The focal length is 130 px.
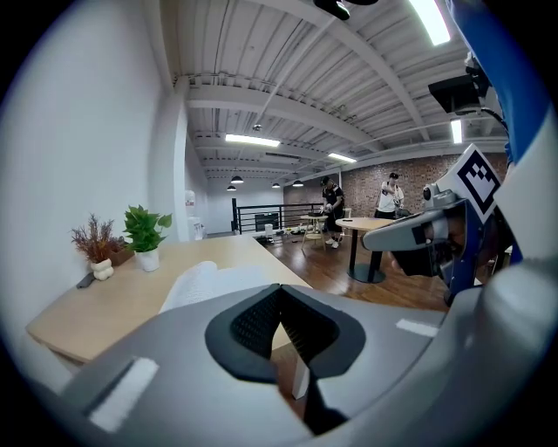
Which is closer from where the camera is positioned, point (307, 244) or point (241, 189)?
point (307, 244)

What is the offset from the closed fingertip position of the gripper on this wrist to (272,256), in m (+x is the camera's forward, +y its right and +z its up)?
(0.537, -0.033, -0.129)

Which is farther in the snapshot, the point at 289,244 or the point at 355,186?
the point at 355,186

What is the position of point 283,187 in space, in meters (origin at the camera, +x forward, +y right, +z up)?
(5.979, 0.294, 1.530)

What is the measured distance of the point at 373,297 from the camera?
44.15 inches

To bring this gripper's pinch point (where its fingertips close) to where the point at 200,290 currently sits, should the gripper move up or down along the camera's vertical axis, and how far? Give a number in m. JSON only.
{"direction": "down", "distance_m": 0.144}

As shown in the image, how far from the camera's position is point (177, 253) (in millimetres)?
662

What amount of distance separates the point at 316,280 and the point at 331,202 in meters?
1.72

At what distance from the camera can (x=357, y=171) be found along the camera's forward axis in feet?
14.89

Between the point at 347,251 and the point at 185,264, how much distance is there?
2753 mm

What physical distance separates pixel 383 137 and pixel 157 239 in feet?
14.35

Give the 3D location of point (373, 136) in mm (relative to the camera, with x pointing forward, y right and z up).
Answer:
(2970, 2837, 2469)

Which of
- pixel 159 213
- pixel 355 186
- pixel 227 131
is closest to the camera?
pixel 159 213

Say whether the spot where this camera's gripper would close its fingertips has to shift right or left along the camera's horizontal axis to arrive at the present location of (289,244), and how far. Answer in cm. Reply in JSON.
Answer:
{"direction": "right", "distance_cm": 28.4}

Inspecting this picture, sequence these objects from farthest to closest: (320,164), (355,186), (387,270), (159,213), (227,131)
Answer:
(320,164), (355,186), (227,131), (387,270), (159,213)

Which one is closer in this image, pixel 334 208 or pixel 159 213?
pixel 159 213

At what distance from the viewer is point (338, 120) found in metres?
2.40

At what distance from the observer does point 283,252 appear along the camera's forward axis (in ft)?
8.86

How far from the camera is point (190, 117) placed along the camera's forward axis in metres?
2.06

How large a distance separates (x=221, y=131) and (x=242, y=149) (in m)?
0.88

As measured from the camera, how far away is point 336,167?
17.268ft

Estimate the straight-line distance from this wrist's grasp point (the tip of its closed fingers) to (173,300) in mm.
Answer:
394

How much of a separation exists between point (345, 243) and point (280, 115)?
3143 millimetres

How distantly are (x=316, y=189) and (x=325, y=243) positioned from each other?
361.2 cm

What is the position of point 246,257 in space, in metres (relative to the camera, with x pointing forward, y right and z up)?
(0.626, -0.154, -0.187)

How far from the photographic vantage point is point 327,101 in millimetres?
1934

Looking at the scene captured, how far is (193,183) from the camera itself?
3.18 meters
